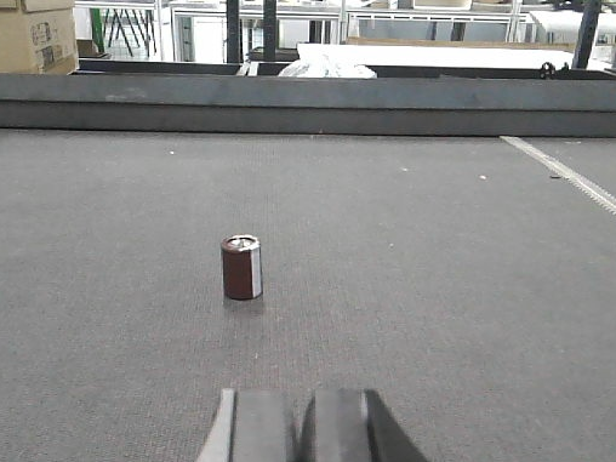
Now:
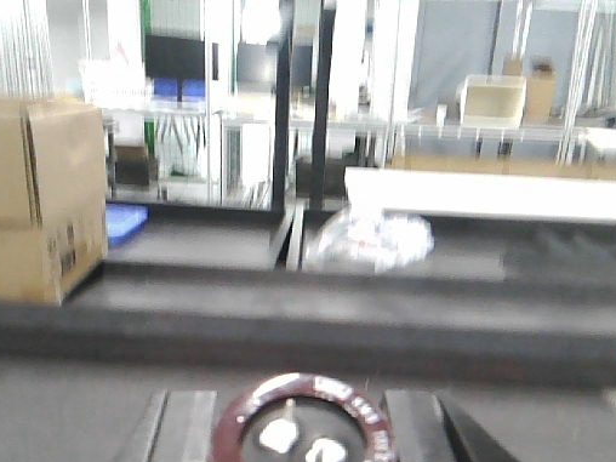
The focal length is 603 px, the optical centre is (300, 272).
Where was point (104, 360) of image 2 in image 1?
[90, 131]
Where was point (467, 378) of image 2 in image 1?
[393, 132]
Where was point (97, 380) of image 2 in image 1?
[86, 144]
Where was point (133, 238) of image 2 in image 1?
hidden
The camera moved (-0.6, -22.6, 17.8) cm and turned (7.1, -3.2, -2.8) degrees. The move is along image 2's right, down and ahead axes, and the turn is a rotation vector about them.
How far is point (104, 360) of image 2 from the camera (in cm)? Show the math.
In image 1: (90, 131)
Lens distortion: small
With the camera's turn undone = (90, 131) rotated by (-7.1, 3.2, 2.8) degrees = (136, 201)
Disparity in y = 201 − 360 = -159 px
Pixels from centre = 201 − 272 = -71 px
Depth = (focal length × move down − pixels from centre × move ahead) ÷ disparity = (603 × (-22.6) − (-71) × 17.8) ÷ (-159) = (-13627.8 − (-1263.8)) ÷ (-159) = -12364 ÷ (-159) = 77.8 cm
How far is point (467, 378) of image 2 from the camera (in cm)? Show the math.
In image 1: (393, 132)
Lens distortion: small
With the camera's turn undone = (393, 132) rotated by (-7.1, 3.2, 2.8) degrees = (430, 213)
Disparity in y = 213 − 378 = -165 px
Pixels from centre = 213 − 272 = -59 px
Depth = (focal length × move down − pixels from centre × move ahead) ÷ disparity = (603 × (-22.6) − (-59) × 17.8) ÷ (-165) = (-13627.8 − (-1050.2)) ÷ (-165) = -12577.6 ÷ (-165) = 76.2 cm
